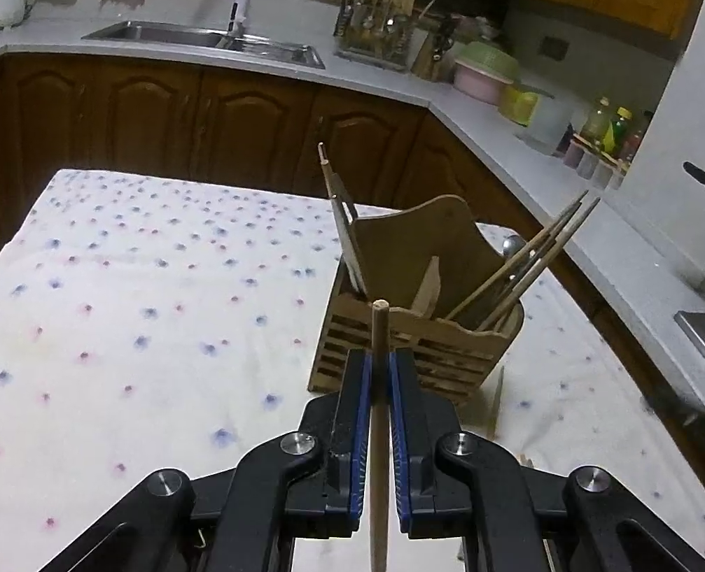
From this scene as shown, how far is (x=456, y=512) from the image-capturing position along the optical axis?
68mm

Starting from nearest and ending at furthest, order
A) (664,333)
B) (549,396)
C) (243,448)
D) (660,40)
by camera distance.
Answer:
(243,448) < (549,396) < (664,333) < (660,40)

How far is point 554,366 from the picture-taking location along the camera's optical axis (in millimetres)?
475

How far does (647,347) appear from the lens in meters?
0.51

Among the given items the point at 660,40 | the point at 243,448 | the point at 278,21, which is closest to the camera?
the point at 243,448

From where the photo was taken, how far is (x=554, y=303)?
58.3 centimetres

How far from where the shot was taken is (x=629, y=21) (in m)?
0.76

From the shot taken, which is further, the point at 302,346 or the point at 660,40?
the point at 660,40

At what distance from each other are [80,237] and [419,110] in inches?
44.00

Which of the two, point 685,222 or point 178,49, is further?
point 178,49

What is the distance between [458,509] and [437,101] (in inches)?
54.89

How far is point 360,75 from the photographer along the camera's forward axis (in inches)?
51.32

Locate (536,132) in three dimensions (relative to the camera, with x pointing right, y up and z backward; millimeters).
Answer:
(534, 441, -1119)

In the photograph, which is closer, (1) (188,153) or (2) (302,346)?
(2) (302,346)

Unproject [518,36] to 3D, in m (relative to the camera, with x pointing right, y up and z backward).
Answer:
(0.741, 1.115, -1.608)

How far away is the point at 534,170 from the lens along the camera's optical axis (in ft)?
3.11

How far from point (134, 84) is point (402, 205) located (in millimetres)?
939

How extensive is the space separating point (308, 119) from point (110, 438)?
1.15 metres

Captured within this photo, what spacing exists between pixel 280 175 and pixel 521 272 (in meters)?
1.13

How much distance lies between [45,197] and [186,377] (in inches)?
13.71

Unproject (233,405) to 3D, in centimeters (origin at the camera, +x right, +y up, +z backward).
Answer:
(-9.8, -9.9, -33.7)

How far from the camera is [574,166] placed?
1084mm

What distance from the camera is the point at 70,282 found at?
37.4 cm
